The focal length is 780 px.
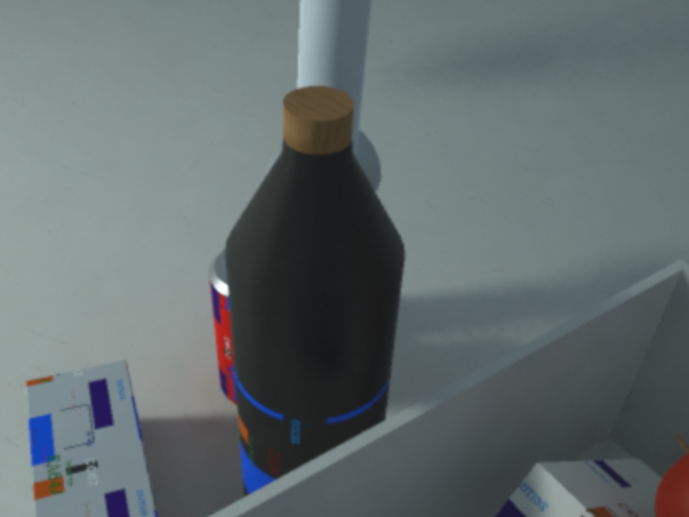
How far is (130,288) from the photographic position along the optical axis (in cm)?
69.5

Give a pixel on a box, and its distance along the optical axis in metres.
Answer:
(86, 487), 0.459 metres

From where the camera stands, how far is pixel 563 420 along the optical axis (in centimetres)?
50.7

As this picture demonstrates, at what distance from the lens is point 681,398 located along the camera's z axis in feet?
1.686

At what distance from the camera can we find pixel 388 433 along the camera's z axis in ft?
1.225

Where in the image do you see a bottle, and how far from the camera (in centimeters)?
(310, 295), 34.5 centimeters

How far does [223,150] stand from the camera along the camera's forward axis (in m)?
0.877

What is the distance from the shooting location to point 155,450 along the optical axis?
561 millimetres

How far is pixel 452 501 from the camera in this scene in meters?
0.472

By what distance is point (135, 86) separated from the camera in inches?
38.68
